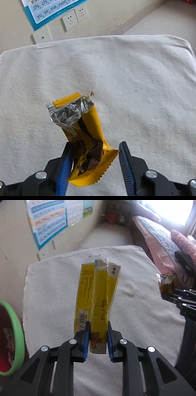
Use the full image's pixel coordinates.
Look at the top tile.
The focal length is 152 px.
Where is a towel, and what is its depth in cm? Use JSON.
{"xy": [147, 91], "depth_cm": 24.4}
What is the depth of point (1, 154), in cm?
22.2
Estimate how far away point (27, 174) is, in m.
0.20
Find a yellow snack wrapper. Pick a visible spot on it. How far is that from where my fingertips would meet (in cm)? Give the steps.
Where the fingertips would meet: pixel (97, 149), depth ≈ 12.9 cm
Yellow snack wrapper: pixel (84, 136), depth ≈ 10.9 cm
Ahead = object depth - fingertip depth = 10.9 - 12.9 = -2.0 cm
Right of the fingertips ≈ -1.0 cm
Down from the fingertips ≈ -1.6 cm
Total distance = √(ahead² + right² + down²) = √((-2.0)² + (-1.0)² + (-1.6)²) = 2.7 cm
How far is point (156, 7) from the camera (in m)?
1.32
